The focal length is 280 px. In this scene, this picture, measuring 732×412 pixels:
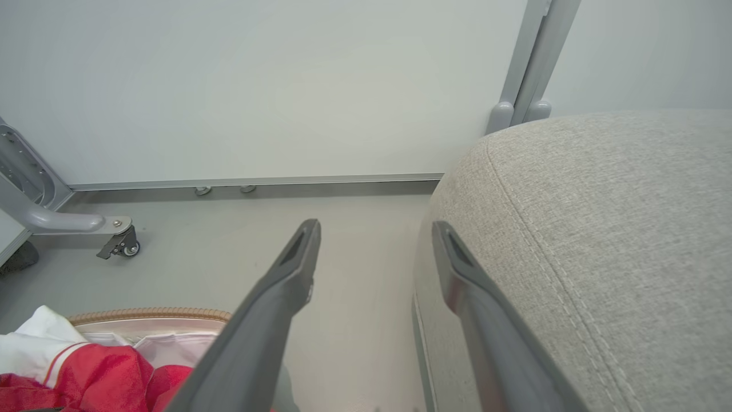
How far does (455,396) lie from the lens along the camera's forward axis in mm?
216

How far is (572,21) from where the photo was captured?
1.335 feet

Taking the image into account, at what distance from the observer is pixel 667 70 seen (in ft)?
1.477

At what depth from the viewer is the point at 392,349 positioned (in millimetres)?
426

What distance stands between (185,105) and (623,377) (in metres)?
0.627

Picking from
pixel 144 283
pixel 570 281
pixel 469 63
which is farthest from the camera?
pixel 144 283

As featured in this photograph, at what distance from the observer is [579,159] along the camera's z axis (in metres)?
0.195

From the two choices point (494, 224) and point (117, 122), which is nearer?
point (494, 224)

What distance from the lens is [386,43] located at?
42.8 cm

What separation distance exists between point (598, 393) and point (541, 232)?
0.086 metres

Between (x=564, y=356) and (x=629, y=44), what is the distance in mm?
549

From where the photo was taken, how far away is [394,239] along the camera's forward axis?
57.4 centimetres

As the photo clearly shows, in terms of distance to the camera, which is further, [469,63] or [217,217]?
[217,217]

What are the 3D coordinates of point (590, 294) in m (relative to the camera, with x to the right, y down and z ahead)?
(0.114, 0.045, 0.139)

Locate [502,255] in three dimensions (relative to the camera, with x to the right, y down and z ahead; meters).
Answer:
(0.090, 0.033, 0.183)

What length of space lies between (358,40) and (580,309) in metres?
0.436

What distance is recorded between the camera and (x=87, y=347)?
0.929ft

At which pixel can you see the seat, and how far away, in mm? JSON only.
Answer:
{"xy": [600, 229], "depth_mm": 155}
